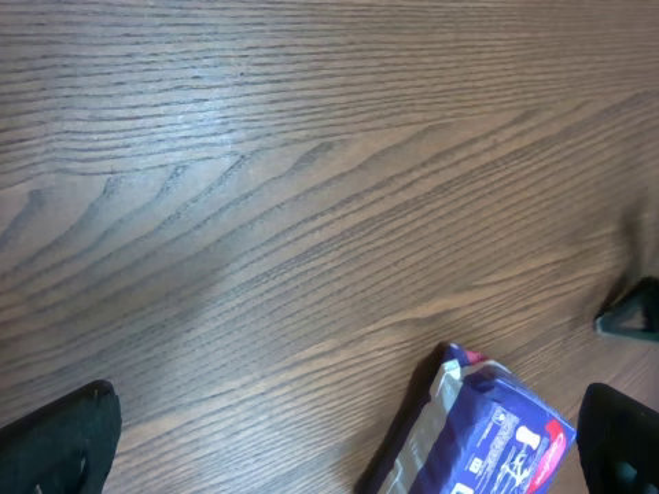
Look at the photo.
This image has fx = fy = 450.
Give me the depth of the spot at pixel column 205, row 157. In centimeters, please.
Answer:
It's roughly 22.6 cm from the lens.
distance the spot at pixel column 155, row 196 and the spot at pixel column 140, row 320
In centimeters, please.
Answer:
The distance is about 6.1 cm.
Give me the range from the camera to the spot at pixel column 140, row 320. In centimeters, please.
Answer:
Estimated at 22.2 cm.
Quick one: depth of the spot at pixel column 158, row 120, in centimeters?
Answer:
Maybe 21.3 cm.
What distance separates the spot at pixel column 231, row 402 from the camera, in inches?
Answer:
The camera is 9.9 in from the spot at pixel column 231, row 402.
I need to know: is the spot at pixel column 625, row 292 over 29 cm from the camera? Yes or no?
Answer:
Yes.
